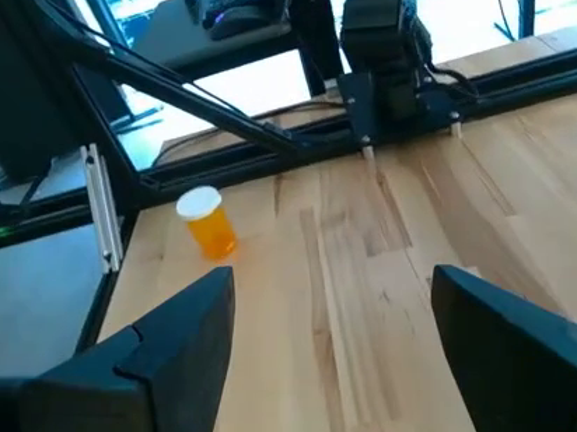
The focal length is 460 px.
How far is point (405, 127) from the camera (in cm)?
53.2
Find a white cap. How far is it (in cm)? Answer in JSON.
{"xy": [199, 200], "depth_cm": 45.2}
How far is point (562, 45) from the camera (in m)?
0.617
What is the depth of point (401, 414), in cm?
30.3
